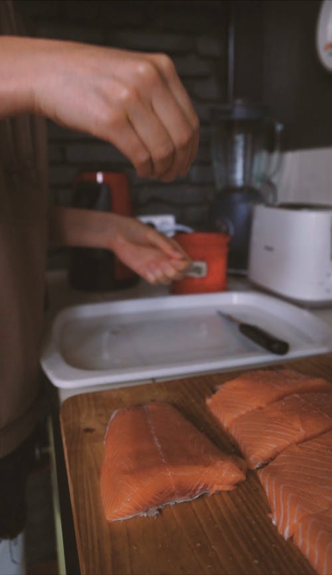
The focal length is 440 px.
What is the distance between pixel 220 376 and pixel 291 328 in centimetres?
35

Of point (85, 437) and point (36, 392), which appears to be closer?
point (85, 437)

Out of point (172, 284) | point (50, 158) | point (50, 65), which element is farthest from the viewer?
point (50, 158)

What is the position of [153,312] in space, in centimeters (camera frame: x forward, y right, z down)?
(122, -4, 7)

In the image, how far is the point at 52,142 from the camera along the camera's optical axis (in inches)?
63.9

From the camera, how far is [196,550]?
452 mm

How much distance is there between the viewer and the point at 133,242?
1.11m

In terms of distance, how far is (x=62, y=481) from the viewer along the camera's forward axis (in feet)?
1.99

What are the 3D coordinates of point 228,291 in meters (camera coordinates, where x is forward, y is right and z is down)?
(1.30, 0.19, 0.01)

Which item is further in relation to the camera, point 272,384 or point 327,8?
point 327,8

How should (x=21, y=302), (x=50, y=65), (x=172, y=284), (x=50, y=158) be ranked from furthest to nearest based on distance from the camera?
(x=50, y=158) > (x=172, y=284) > (x=21, y=302) > (x=50, y=65)

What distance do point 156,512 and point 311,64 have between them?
1390 millimetres

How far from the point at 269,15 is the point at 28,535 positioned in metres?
2.06

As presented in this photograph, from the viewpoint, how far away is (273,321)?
3.70ft

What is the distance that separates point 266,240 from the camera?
1285 millimetres

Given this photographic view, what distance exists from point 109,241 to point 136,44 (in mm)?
924

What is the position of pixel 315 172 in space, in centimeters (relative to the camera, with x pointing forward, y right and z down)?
(139, 47, -37)

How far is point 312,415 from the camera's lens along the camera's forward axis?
0.62m

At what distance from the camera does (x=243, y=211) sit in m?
1.45

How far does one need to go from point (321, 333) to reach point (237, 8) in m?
1.35

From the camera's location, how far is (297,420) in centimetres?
61

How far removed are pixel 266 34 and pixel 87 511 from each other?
5.76ft

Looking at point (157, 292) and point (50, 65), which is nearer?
point (50, 65)
